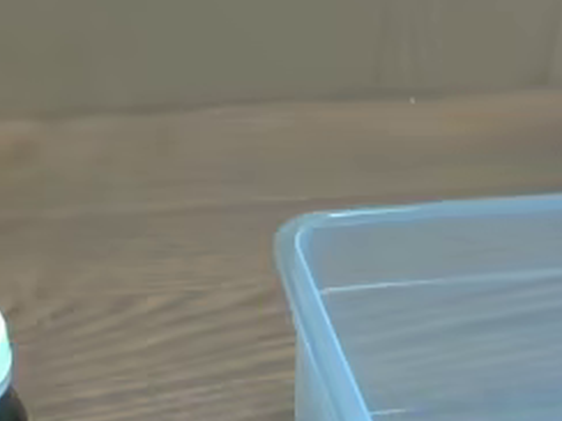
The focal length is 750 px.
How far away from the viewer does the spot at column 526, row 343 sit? 33.2 cm.
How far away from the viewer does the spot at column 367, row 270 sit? 29.2 cm.
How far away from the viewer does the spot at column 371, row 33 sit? 62.8 cm.
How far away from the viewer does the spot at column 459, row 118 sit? 61.7 cm.
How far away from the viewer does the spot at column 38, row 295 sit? 38.8 cm.
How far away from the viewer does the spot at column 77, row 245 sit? 43.2 cm.
